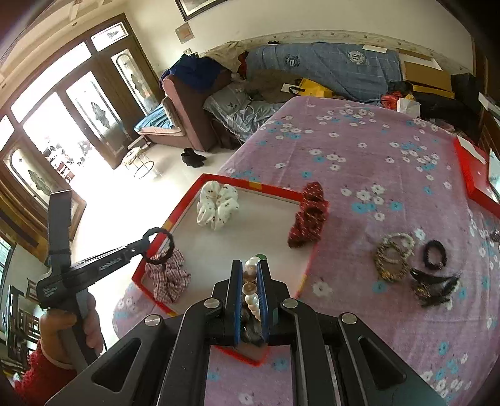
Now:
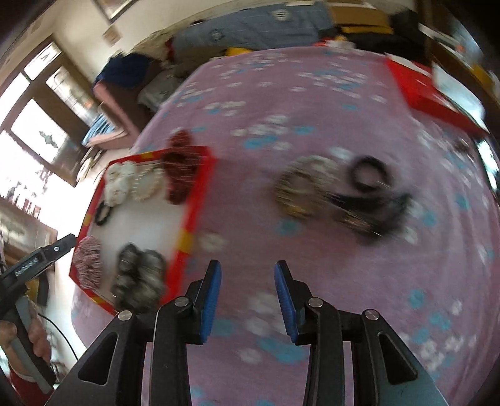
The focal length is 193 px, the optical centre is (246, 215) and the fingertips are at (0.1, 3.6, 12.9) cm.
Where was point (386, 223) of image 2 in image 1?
[439, 295]
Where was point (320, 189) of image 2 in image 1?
[404, 261]
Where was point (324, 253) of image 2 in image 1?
[399, 309]
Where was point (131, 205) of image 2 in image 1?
[229, 230]
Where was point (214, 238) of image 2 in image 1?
[323, 285]
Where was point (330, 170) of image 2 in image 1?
[410, 246]
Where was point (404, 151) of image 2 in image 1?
[457, 237]
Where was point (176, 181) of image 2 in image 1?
[309, 232]
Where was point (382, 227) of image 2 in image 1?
[436, 297]
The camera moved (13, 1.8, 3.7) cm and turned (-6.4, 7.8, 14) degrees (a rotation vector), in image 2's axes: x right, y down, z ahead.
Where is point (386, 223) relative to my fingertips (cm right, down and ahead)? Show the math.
Same point in image 1: (439, 295)
Lens distortion: too large to triangulate
Estimated depth: about 16.2 cm
Right of the camera: about 14.6 cm
Down from the camera: about 0.8 cm
From the fingertips = (right, down, depth) - fingertips = (14.6, 0.8, 16.2) - (0.1, 3.6, 12.9) = (14.5, -2.8, 3.3) cm
If I closed now, would that point be between the fingertips? no
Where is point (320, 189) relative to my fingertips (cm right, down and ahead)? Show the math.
Same point in image 1: (404, 261)
Lens distortion: too large to triangulate
Estimated depth: about 21.4 cm
Right of the camera: about 8.7 cm
Down from the camera: about -3.1 cm
From the fingertips = (right, down, depth) - fingertips = (8.7, -3.1, 21.4) - (0.1, 3.6, 12.9) = (8.6, -6.7, 8.5) cm
If I closed now, would that point be between the fingertips? no
